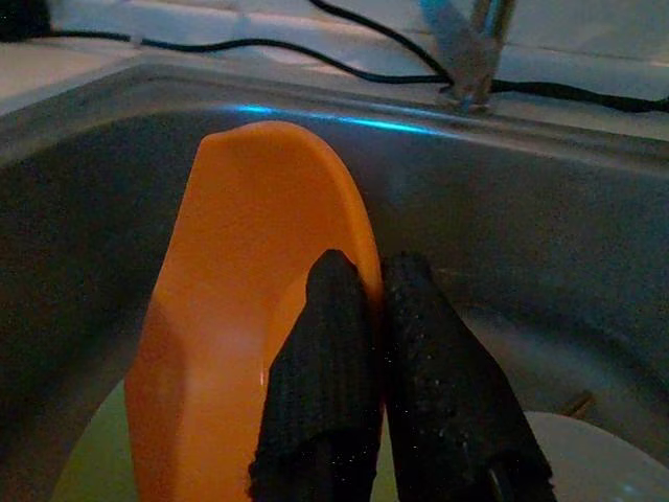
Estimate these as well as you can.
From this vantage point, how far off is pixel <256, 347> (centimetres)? I'd say 19.9 centimetres.
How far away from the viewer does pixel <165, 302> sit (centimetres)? Maybe 23.7 centimetres.
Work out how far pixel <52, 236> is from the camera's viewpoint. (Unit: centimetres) Around 24.9 centimetres.
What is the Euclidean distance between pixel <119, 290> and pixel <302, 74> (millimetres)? Approximately 220 millimetres.
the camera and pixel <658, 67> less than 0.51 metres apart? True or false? true
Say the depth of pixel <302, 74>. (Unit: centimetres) Its depth is about 34.3 centimetres.
